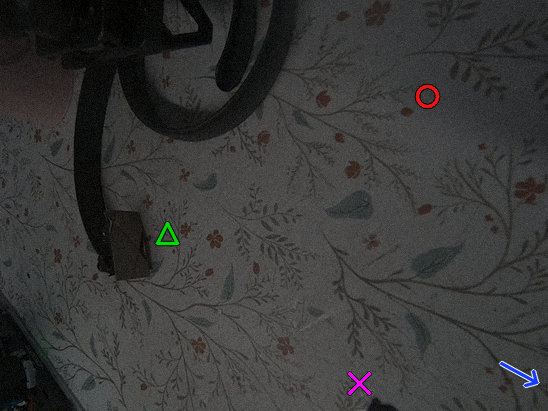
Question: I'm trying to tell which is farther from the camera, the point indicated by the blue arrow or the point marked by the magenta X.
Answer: point marked by the magenta X

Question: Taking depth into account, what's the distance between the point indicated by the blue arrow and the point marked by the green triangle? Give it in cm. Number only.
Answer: 29.0

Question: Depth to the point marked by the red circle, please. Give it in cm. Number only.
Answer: 23.6

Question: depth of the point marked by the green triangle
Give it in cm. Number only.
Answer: 32.4

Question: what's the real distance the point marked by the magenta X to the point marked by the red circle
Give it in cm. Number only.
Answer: 18.8

